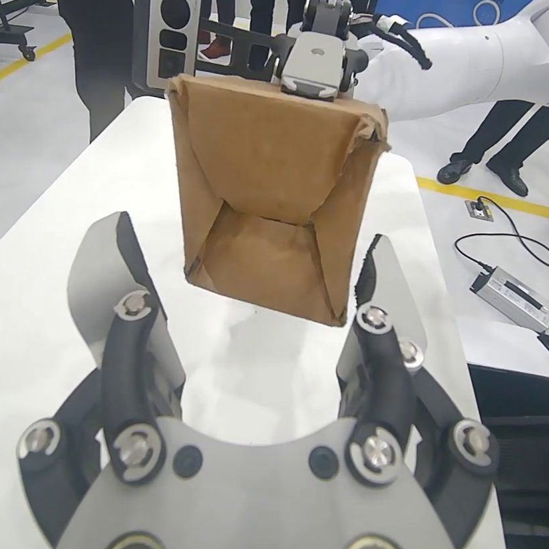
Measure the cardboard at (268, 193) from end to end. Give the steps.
Real span ≈ 6.9 cm
Opposite edges: (177, 171), (361, 217)
Span in the image = √((361 - 177)² + (217 - 171)²) = 190 px
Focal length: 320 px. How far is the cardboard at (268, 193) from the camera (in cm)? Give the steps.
Distance = focal length × real span / span in the image = 320 × 6.9 / 190 = 11.6 cm
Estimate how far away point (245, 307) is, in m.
0.38
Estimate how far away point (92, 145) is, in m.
0.54
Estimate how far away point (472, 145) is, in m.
1.60
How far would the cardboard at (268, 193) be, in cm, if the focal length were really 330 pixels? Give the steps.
Distance = focal length × real span / span in the image = 330 × 6.9 / 190 = 12.0 cm
